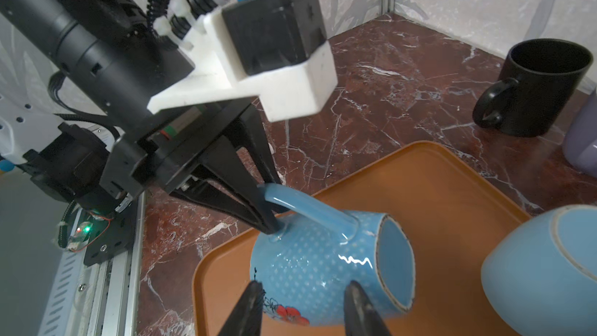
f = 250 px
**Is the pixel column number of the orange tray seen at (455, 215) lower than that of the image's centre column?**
no

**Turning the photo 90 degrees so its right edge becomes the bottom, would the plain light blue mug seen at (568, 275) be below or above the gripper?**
below

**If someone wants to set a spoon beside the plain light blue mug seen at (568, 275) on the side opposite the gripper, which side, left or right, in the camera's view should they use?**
right

